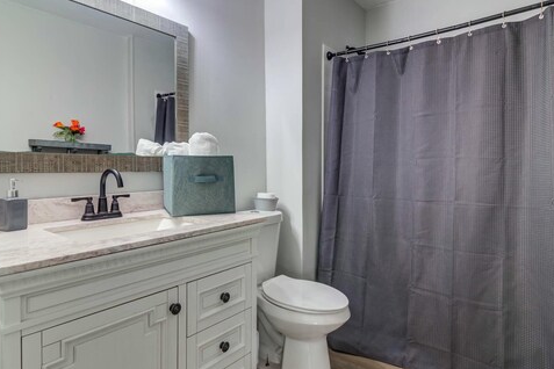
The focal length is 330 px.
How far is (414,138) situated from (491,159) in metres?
0.40

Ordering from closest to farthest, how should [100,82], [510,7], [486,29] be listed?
[100,82] < [486,29] < [510,7]

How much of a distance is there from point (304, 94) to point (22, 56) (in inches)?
53.4

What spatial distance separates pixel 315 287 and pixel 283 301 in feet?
0.82

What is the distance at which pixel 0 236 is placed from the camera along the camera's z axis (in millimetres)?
1001

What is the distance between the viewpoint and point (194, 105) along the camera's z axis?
67.2 inches

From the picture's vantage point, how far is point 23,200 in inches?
42.7

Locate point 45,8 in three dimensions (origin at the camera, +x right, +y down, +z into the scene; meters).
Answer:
(-0.86, -0.66, 1.21)

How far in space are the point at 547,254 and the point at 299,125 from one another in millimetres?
1390

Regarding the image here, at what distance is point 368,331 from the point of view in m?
2.02

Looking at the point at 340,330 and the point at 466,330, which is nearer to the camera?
the point at 466,330

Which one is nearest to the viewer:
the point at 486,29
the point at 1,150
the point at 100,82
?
the point at 1,150

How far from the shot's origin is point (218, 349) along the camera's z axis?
1254 mm

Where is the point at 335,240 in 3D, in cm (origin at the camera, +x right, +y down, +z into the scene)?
(37, 36, 211)

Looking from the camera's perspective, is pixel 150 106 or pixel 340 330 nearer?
pixel 150 106

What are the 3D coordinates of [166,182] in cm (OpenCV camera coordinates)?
(-50, -1, 148)

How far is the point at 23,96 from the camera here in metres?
1.17

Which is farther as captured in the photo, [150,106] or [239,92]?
[239,92]

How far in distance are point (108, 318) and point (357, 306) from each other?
1.54 m

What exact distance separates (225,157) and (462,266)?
4.42 ft

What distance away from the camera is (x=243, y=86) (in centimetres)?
197

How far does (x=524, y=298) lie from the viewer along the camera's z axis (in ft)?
5.20

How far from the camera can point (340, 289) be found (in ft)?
6.91
